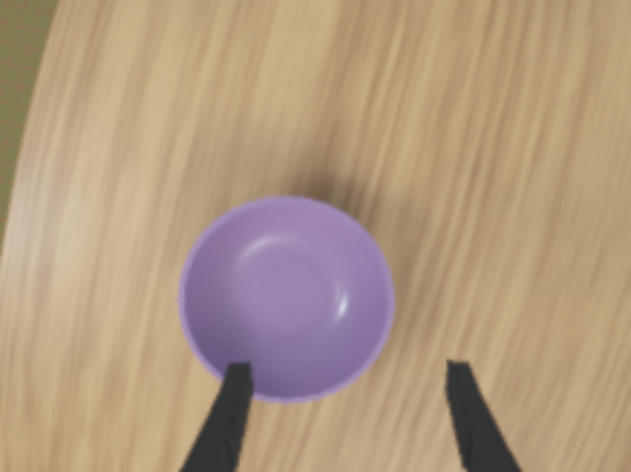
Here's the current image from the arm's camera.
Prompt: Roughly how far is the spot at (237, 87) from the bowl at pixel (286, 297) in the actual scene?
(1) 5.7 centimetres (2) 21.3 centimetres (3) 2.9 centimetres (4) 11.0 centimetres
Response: 4

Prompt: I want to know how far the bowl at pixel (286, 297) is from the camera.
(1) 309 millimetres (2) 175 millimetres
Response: 1

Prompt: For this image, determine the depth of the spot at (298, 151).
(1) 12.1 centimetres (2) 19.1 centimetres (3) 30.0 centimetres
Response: 3

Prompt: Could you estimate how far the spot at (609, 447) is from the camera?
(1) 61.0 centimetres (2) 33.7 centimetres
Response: 2

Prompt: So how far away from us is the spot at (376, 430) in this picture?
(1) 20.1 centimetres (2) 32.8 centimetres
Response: 2

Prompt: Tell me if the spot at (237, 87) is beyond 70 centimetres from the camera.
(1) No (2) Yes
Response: 1

